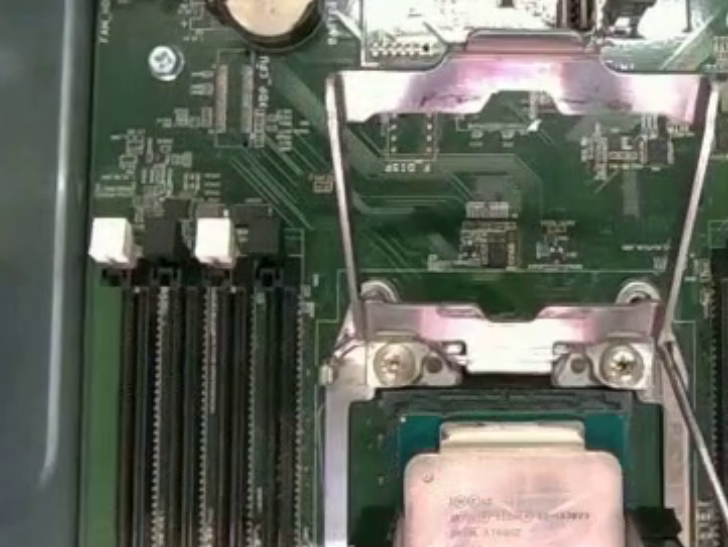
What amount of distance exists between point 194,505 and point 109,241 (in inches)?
2.27

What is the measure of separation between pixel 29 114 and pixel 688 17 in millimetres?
137

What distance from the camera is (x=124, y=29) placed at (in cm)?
18.1

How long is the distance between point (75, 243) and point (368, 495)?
0.081 meters

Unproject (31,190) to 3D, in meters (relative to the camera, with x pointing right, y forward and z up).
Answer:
(-0.065, 0.165, 0.016)

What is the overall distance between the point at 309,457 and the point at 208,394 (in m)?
0.025

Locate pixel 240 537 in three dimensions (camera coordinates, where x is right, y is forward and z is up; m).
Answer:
(-0.025, 0.173, -0.055)

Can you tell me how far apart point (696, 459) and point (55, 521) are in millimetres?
132

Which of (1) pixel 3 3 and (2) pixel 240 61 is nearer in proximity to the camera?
(1) pixel 3 3

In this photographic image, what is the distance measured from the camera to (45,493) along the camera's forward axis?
171mm

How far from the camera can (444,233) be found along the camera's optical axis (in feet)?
0.558

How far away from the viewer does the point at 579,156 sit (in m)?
0.166

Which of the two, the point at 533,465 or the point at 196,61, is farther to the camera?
the point at 196,61

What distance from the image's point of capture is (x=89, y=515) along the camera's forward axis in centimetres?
17.7

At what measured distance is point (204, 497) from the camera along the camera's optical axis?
175 mm

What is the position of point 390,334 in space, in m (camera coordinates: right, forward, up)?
(0.006, 0.169, -0.012)

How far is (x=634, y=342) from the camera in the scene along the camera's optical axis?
0.526ft

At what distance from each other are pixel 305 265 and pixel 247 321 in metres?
0.017

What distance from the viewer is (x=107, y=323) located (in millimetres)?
177

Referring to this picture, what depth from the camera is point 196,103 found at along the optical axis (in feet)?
0.585
